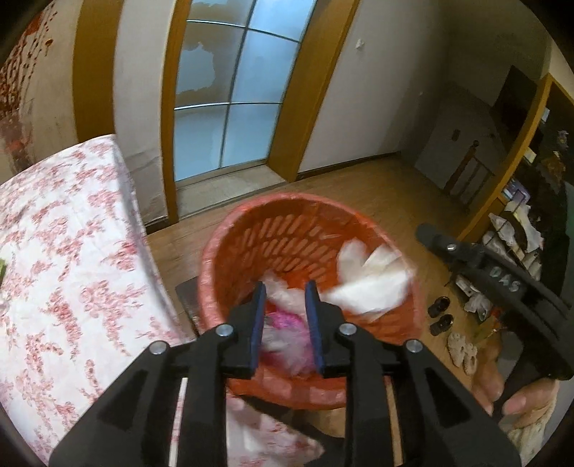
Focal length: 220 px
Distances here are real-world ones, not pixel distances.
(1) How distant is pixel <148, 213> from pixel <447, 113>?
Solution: 5.011 m
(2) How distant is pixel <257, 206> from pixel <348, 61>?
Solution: 1.512 m
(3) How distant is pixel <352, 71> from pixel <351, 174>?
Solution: 1.136 m
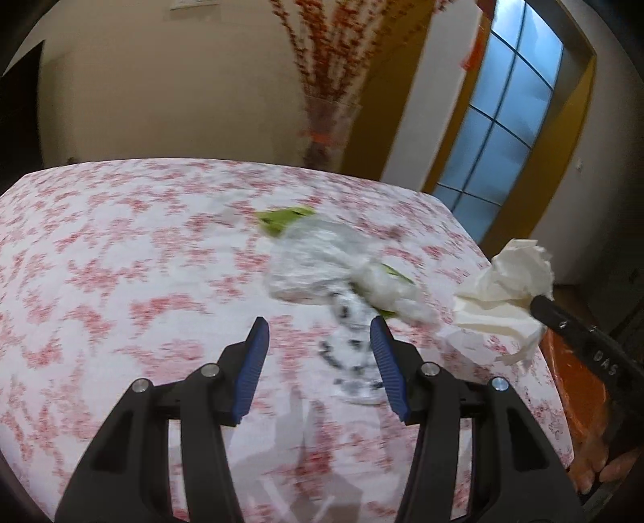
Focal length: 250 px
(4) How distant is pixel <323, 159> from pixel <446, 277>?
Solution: 0.366 m
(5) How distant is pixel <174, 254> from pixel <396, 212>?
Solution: 0.341 m
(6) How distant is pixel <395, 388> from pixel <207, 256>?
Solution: 0.216 m
